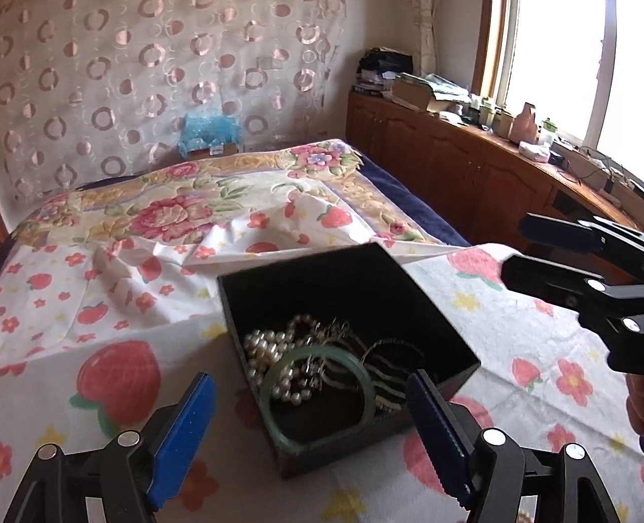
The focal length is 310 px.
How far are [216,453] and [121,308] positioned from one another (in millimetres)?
533

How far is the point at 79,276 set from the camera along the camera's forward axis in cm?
62.5

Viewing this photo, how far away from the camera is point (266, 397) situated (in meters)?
0.171

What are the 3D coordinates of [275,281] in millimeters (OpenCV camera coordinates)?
(-33, 14, 217)

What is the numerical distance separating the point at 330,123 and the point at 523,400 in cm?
215.4

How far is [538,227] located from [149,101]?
76.13 inches

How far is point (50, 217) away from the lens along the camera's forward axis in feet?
2.609

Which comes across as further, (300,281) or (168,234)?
(168,234)

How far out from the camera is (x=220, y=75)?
5.138 ft

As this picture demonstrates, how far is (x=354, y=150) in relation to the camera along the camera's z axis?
1.301 metres

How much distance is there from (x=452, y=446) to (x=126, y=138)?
2008 mm

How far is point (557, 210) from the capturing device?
3.214 feet

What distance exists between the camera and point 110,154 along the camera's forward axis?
4.822 ft

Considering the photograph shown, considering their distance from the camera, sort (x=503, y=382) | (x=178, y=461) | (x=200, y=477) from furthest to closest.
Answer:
1. (x=503, y=382)
2. (x=200, y=477)
3. (x=178, y=461)

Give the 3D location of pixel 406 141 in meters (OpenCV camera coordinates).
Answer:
(0.490, -0.705, 1.667)

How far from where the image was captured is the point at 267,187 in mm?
1062

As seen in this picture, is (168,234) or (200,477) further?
(168,234)
